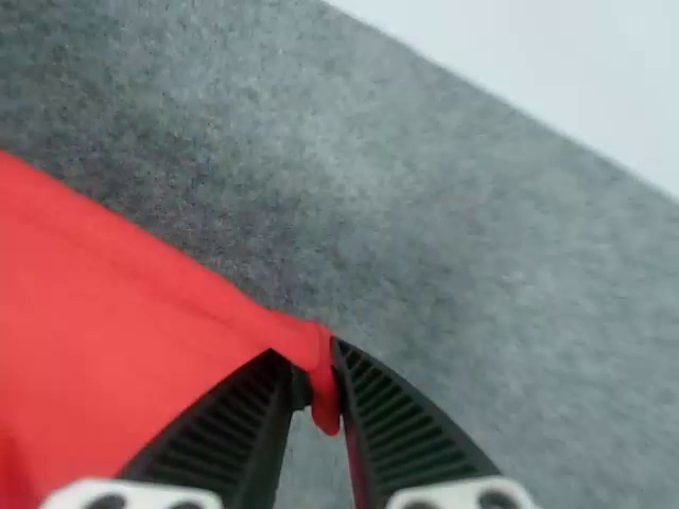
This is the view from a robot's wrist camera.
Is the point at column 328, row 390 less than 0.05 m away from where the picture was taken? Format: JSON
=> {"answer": false}
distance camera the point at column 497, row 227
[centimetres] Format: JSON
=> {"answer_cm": 35.2}
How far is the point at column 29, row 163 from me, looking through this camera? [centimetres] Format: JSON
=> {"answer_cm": 24.9}
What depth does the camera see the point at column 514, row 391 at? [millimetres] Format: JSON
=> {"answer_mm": 331}
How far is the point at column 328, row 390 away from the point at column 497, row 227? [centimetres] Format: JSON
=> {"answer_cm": 26.4}
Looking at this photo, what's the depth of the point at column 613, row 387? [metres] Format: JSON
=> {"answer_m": 0.360}
